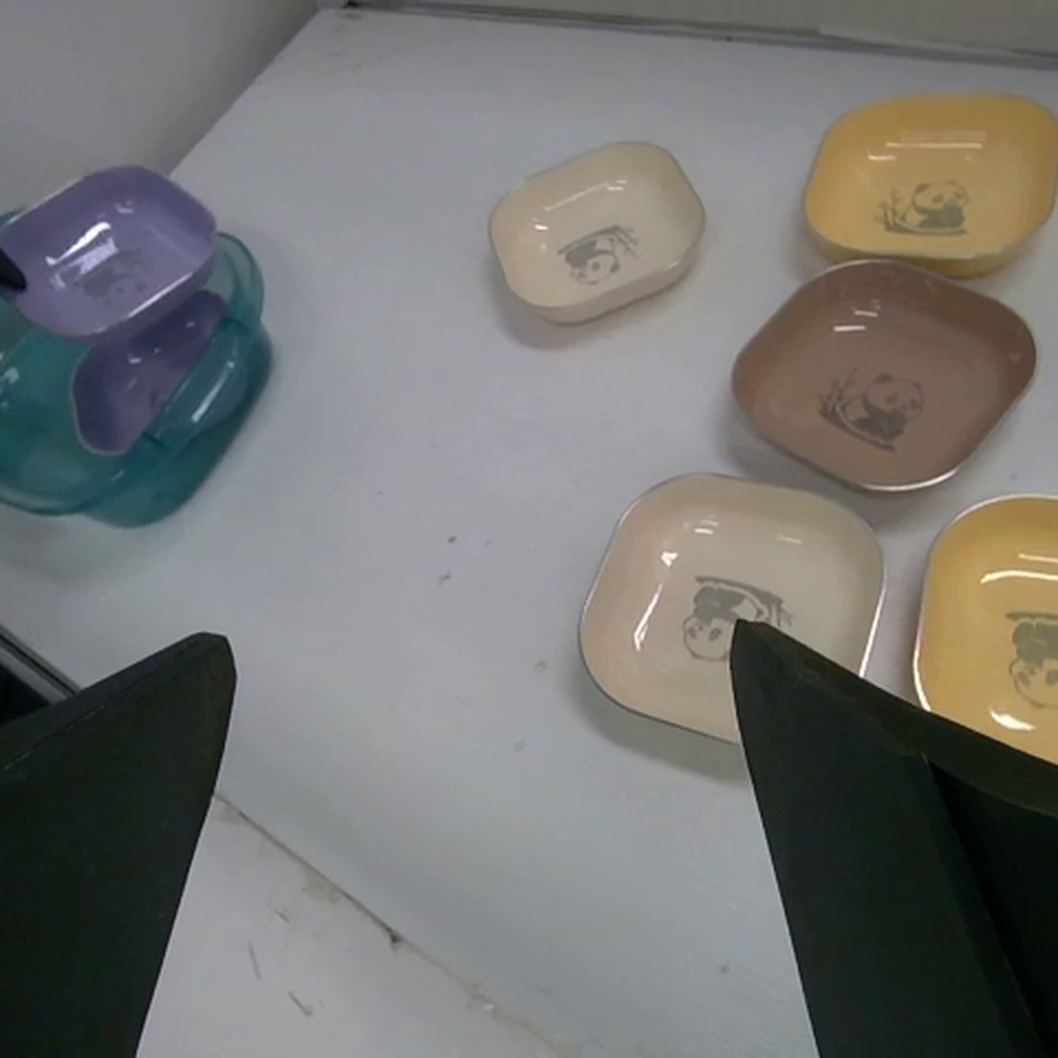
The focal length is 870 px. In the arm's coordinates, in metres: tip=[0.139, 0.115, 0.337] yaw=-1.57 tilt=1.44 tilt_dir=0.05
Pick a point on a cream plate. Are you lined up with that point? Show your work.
Cream plate: at (710, 552)
Going straight down, the gripper lands at: (702, 918)
Gap right in the picture ~ 0.027 m
Gap up in the picture ~ 0.192 m
Picture right, in the arm's axes = (cos(yaw), sin(yaw)) = (cos(-1.57), sin(-1.57)) = (0.001, -1.000)
Picture up, in the arm's axes = (-sin(yaw), cos(yaw)) = (1.000, 0.001)
Move = gap right * picture right + gap up * picture up = 0.027 * (0.001, -1.000) + 0.192 * (1.000, 0.001) = (0.192, -0.027) m
New position = tip + move = (0.139, 0.115) + (0.192, -0.027) = (0.331, 0.088) m
Length of the move = sqrt(0.192**2 + (-0.027)**2) = 0.194 m
Lined up (within 0.02 m)? 0.194 >= 0.02, so no
